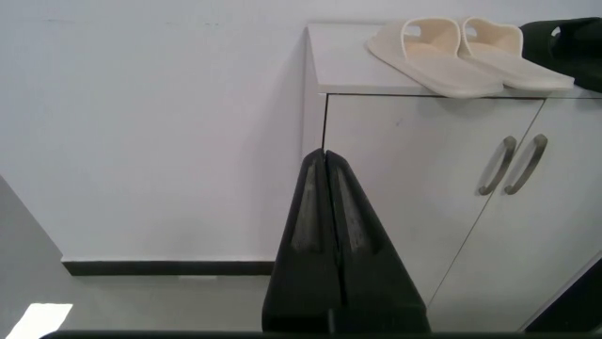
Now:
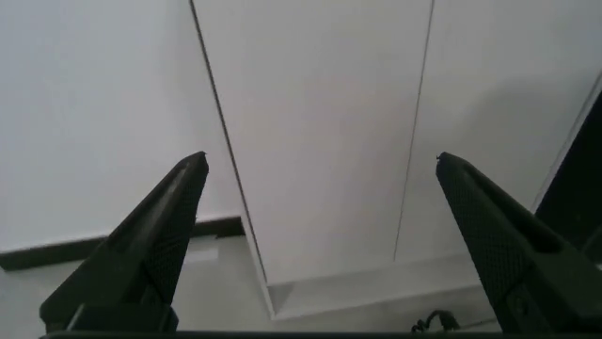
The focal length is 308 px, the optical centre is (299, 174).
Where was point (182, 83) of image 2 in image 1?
[258, 162]
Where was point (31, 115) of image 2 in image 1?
[126, 168]
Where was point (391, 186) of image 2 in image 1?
[425, 289]
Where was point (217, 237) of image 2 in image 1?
[255, 277]
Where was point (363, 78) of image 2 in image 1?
[425, 228]
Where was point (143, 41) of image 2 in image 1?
[235, 131]
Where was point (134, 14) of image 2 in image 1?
[233, 112]
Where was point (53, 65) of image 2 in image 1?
[156, 137]
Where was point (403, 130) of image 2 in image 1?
[445, 259]
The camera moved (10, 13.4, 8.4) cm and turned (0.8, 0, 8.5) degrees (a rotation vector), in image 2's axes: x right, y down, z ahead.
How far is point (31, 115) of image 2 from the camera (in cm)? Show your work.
Same point in image 1: (126, 168)
Lens distortion: small
With the camera's turn undone = (126, 168) rotated by (-0.8, 0, -8.5) degrees = (127, 198)
Disparity in x = 127 - 31 = 96 px
Pixels from centre = 127 - 299 = -172 px
Depth = (focal length * move right - pixels from centre * move ahead) / disparity = (308 * 10 - (-172) * 8.4) / 96 = (3080 - (-1444.8)) / 96 = 4524.8 / 96 = 47.1 cm
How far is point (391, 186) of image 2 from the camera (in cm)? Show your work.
Same point in image 1: (425, 289)
Lens distortion: small
With the camera's turn undone = (425, 289) rotated by (-0.8, 0, -8.5) degrees = (442, 274)
Disparity in y = 274 - 186 = 88 px
Pixels from centre = 274 - 174 = 100 px
Depth = (focal length * move down - pixels from centre * move ahead) / disparity = (308 * 13.4 - 100 * 8.4) / 88 = (4127.2 - 840) / 88 = 3287.2 / 88 = 37.4 cm
